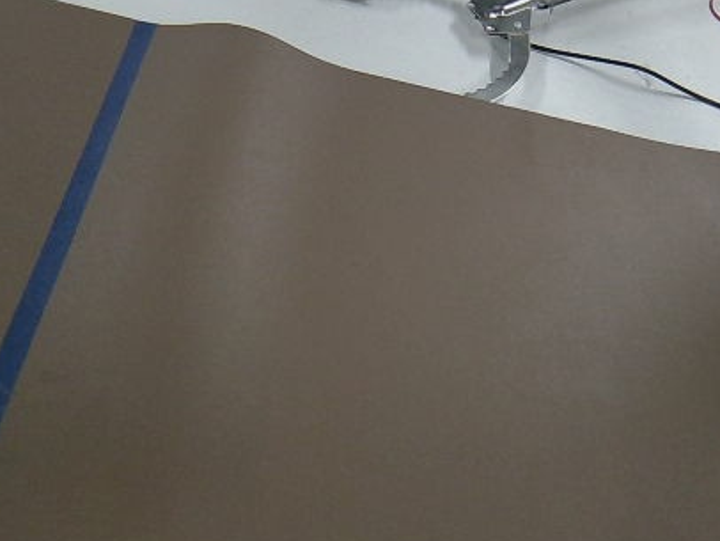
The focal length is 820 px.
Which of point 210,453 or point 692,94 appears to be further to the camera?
point 692,94

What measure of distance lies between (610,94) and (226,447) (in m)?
0.427

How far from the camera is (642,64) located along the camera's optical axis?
63.3 centimetres

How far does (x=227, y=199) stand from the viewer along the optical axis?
1.226 ft

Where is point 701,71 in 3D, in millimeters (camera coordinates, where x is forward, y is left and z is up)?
(640, -271, 158)

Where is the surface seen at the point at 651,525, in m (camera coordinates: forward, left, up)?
(0.322, -0.117, -0.103)

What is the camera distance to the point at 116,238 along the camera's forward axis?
35.4cm

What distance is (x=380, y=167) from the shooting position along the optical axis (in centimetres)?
39.7

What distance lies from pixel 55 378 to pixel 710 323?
28.8 centimetres

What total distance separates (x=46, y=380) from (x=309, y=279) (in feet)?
0.360

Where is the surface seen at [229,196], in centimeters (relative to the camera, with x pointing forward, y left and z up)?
(37.4, 5.8, 3.3)

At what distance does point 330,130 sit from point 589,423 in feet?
0.603

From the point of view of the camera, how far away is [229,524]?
300 millimetres

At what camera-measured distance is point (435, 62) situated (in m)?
0.593

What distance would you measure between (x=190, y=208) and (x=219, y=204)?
12mm

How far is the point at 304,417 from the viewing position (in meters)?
0.325

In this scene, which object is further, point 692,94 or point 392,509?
point 692,94

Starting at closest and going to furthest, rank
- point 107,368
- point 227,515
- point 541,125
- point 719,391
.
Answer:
point 227,515 → point 107,368 → point 719,391 → point 541,125

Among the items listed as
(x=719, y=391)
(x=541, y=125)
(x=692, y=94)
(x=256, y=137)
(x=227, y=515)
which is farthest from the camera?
(x=692, y=94)

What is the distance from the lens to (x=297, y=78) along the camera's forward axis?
41.7 centimetres

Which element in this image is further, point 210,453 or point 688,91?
point 688,91

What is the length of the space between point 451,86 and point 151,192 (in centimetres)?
28.2

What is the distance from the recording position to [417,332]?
35.3 centimetres
